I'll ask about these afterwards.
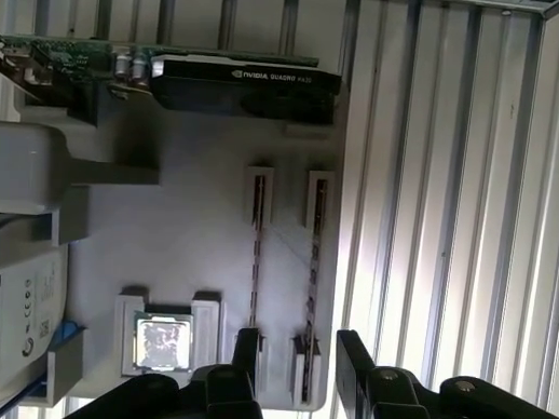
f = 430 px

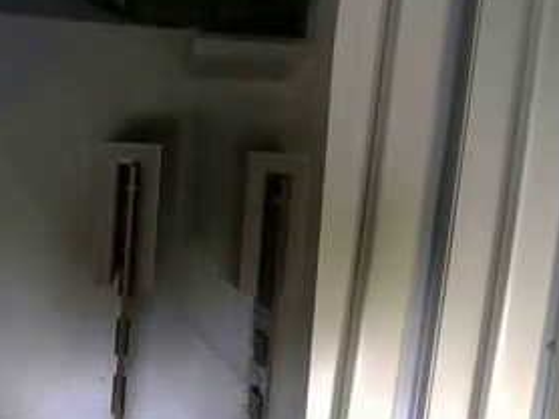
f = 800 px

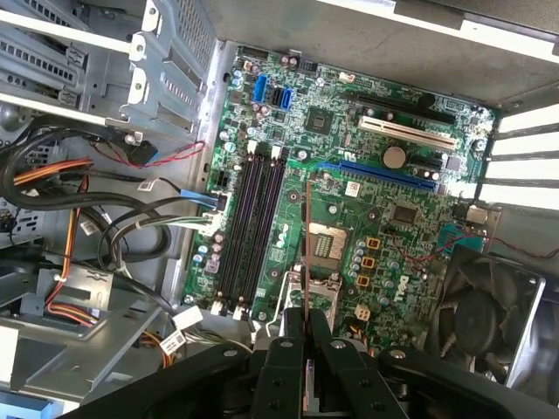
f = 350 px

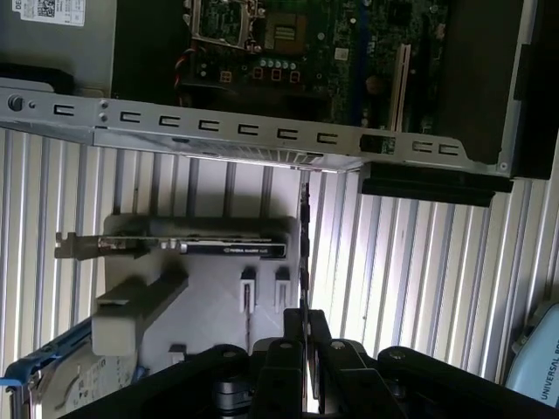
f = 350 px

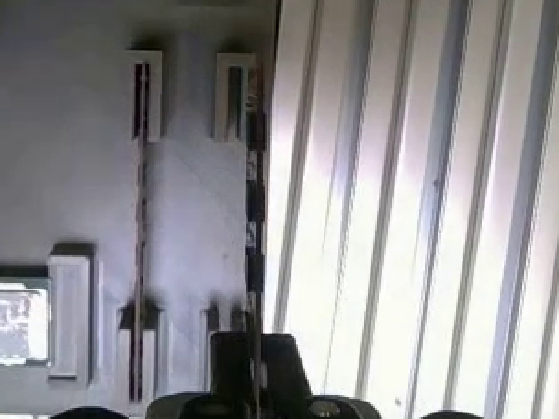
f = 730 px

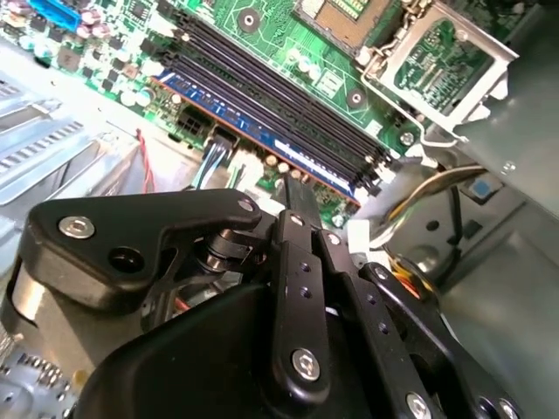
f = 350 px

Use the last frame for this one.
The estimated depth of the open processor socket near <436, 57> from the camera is 19.8 cm.
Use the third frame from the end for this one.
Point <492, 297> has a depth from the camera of 37.7 cm.
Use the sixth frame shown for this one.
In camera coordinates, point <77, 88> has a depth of 21.2 cm.
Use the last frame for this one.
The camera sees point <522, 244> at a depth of 24.8 cm.
